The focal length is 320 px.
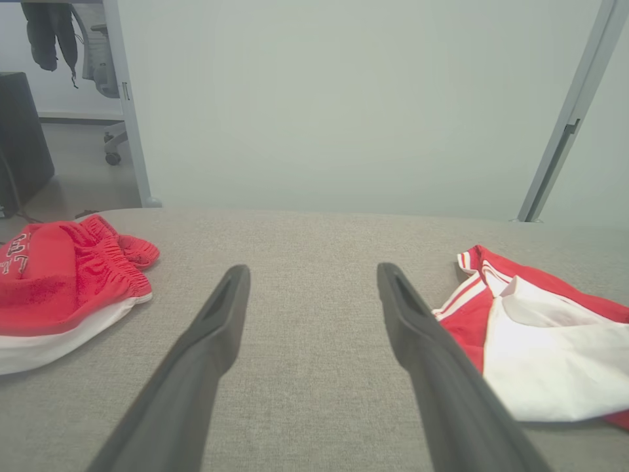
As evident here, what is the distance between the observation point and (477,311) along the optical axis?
0.265 m

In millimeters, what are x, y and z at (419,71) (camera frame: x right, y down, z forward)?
(222, -350, 694)

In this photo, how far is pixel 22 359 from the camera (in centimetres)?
21.5

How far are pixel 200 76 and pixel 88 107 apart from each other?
8.189ft

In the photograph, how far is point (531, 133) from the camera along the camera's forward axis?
76.1 centimetres

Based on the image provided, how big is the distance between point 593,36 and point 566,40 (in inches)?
2.44

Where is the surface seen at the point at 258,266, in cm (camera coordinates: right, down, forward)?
(-6.1, 3.4, 35.3)

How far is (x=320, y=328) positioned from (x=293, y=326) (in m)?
0.024

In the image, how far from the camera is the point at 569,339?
0.793 ft

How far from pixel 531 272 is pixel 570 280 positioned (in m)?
0.068

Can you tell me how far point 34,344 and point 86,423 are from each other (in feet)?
0.219

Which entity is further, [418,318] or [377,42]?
[377,42]

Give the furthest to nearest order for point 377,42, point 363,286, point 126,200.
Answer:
point 126,200 > point 377,42 > point 363,286

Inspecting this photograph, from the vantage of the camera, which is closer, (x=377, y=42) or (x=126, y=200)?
(x=377, y=42)

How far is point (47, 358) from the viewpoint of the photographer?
0.740 feet

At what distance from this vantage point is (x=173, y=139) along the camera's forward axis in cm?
75.9

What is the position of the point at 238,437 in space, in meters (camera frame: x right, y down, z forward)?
(-0.049, 0.129, 0.199)

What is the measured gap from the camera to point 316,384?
232 mm

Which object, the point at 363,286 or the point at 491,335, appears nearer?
the point at 491,335

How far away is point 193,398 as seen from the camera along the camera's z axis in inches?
2.54

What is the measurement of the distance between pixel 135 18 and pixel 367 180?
23.28 inches

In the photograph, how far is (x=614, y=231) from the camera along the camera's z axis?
51.7 cm

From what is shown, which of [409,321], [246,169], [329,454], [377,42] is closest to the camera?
[409,321]
